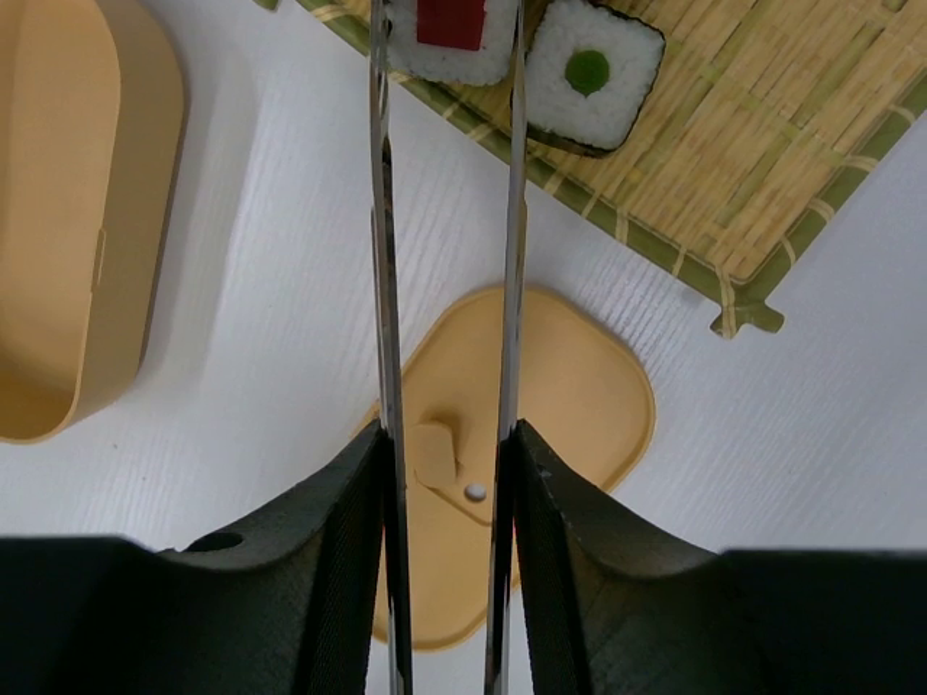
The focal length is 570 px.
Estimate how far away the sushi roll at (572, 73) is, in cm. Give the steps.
Physical size ≈ 4.0 cm
Opposite edges: (527, 58), (645, 98)
Size in the image = √((645 - 527)² + (98 - 58)²) = 125 px
Distance = focal length × physical size / size in the image = 570 × 4.0 / 125 = 18.2 cm
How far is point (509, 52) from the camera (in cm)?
18.1
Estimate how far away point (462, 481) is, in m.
0.255
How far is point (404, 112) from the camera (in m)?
0.218
